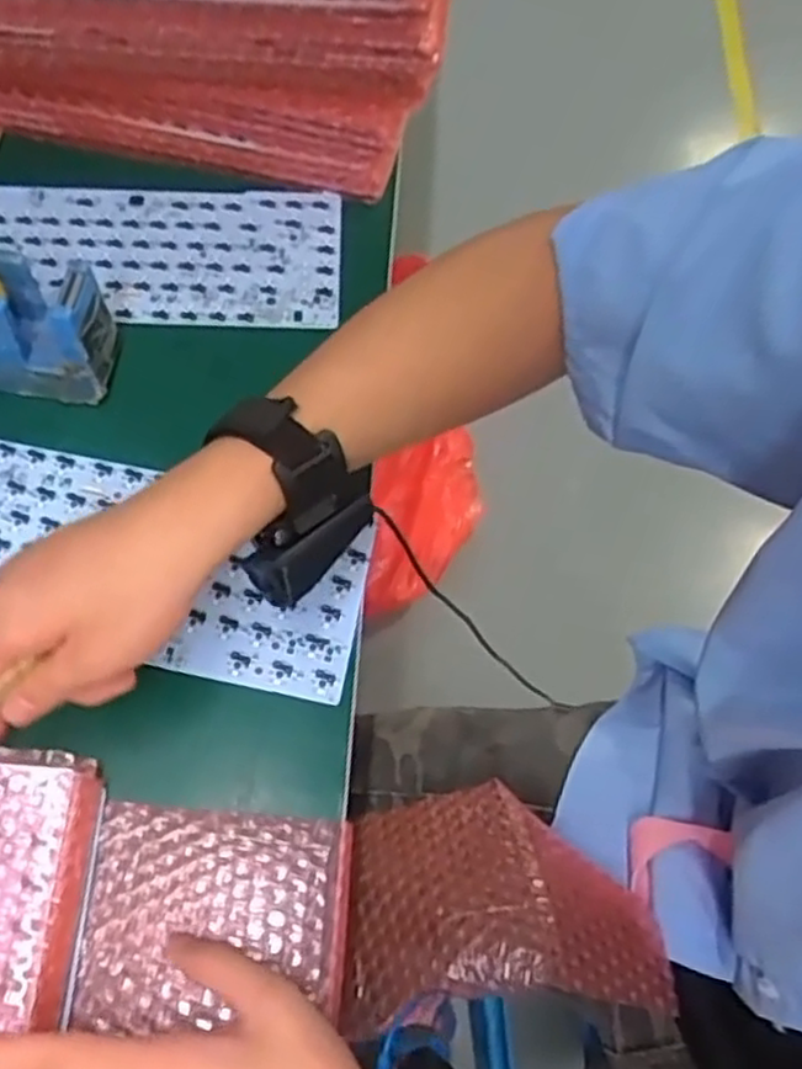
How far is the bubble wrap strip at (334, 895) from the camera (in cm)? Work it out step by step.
Edges: (76, 971), (660, 941)
True size ≈ 31.8 cm
Size in the image = sqrt((660 - 76)^2 + (971 - 941)^2) = 585 px
Focal length ≈ 860 px
Distance = focal length * true size / size in the image = 860 * 31.8 / 585 = 46.7 cm
